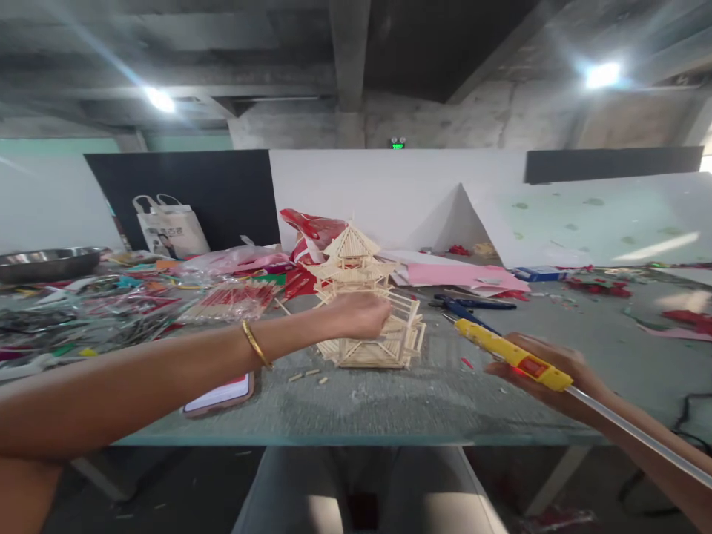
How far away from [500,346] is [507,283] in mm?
471

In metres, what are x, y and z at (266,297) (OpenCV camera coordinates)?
(-0.233, 0.106, 0.603)

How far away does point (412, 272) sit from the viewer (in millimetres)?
720

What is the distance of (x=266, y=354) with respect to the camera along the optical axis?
192 mm

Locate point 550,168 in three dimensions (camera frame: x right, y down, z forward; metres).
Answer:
(0.866, -0.581, 1.041)

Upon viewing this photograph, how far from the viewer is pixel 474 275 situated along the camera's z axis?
2.245ft

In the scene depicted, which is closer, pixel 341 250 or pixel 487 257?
pixel 341 250

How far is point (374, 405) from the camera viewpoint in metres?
0.295

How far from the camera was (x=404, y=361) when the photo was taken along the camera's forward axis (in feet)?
1.188

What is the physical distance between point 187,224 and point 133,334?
30.08 inches

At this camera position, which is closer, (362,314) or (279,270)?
(362,314)

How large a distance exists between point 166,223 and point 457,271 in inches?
45.28

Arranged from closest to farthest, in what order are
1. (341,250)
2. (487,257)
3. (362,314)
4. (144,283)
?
(362,314)
(341,250)
(144,283)
(487,257)

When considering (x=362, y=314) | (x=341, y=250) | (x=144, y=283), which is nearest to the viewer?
(x=362, y=314)

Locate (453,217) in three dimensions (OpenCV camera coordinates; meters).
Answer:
(0.444, -0.298, 1.071)

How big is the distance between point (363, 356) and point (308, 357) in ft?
0.305

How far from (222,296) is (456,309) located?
0.567m

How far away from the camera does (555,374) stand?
200mm

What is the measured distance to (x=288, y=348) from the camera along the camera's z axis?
0.646 feet

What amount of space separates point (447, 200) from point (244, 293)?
96.7 cm

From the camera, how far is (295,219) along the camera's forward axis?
0.776 m

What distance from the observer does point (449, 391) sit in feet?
1.043

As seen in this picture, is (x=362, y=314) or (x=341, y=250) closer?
(x=362, y=314)
